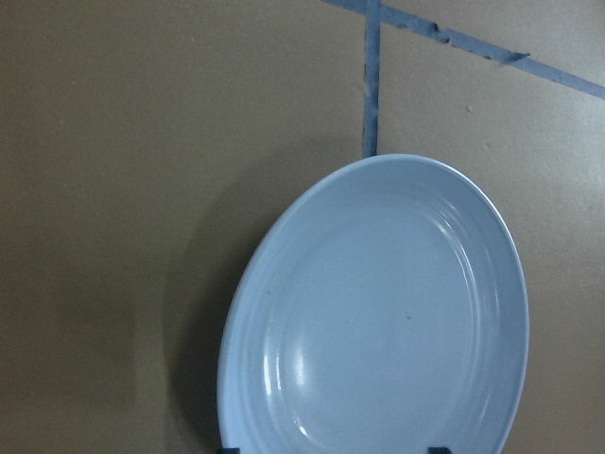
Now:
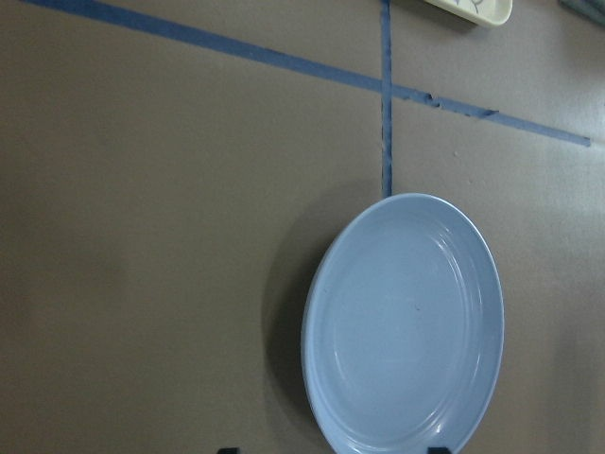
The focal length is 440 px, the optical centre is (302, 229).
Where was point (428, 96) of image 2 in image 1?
[434, 26]
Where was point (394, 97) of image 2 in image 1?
[385, 24]
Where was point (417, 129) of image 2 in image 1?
[416, 70]
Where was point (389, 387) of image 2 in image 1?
[366, 424]
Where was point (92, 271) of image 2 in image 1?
out of view
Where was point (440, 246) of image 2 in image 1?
[444, 231]
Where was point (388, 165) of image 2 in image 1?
[373, 118]
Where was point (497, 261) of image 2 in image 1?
[521, 253]
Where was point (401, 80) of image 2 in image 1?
[395, 2]
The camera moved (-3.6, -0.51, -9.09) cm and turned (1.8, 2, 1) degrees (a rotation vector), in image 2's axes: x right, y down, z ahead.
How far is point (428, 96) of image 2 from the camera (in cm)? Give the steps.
Match in image 1: (434, 26)
Lens distortion: small
Corrected for the turn = (434, 26) rotated by (-1.8, -2, -1) degrees = (412, 42)
Disparity in y = 42 - 96 = -54 px
Pixels from centre = 42 - 229 = -187 px
Depth = (focal length * move down - pixels from centre * move ahead) / disparity = (440 * (-0.51) - (-187) * (-9.09)) / (-54) = (-224.4 - 1699.83) / (-54) = -1924.23 / (-54) = 35.6 cm
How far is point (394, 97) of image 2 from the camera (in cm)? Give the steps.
Match in image 1: (385, 24)
Lens distortion: small
Corrected for the turn = (385, 24) rotated by (-1.8, -2, -1) degrees = (365, 40)
Disparity in y = 40 - 97 = -57 px
Pixels from centre = 40 - 229 = -189 px
Depth = (focal length * move down - pixels from centre * move ahead) / disparity = (440 * (-0.51) - (-189) * (-9.09)) / (-57) = (-224.4 - 1718.01) / (-57) = -1942.41 / (-57) = 34.1 cm
